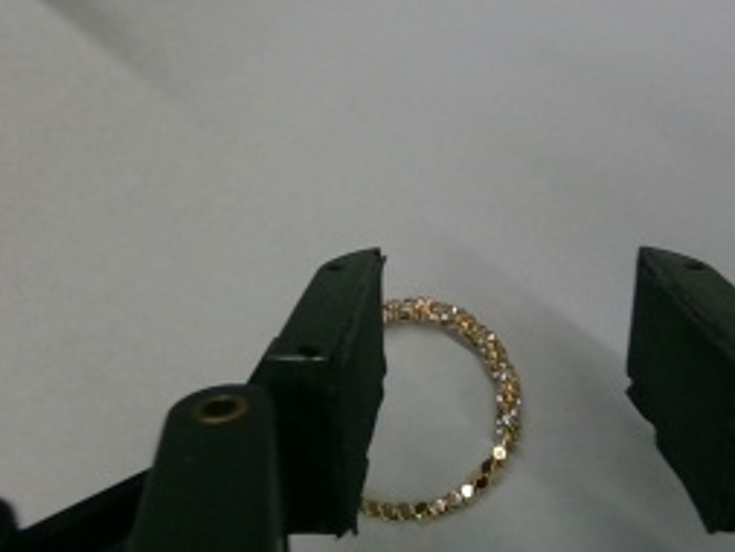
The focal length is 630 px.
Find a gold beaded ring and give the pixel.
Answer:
[451,411]

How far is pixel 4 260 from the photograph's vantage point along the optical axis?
0.16 m

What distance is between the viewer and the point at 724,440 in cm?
6.8

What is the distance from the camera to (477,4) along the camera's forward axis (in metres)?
0.17

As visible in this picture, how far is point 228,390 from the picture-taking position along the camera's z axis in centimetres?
7.3

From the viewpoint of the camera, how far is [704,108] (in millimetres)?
145

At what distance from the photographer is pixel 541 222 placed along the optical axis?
0.454 ft

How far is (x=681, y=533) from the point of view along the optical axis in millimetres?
105

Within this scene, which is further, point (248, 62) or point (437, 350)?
point (248, 62)

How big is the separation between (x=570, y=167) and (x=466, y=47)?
1.89 inches

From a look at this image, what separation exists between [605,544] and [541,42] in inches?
4.89

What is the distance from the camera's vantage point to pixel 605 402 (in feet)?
0.39

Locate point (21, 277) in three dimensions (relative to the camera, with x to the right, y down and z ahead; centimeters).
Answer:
(-7.9, 0.0, 15.8)

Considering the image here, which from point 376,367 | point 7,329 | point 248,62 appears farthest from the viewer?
point 248,62

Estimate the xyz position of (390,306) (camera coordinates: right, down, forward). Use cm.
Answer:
(0.5, 0.6, 13.5)

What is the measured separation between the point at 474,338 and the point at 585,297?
0.082 feet

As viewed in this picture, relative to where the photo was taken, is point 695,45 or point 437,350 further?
point 695,45

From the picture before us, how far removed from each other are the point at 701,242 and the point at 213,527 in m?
0.12
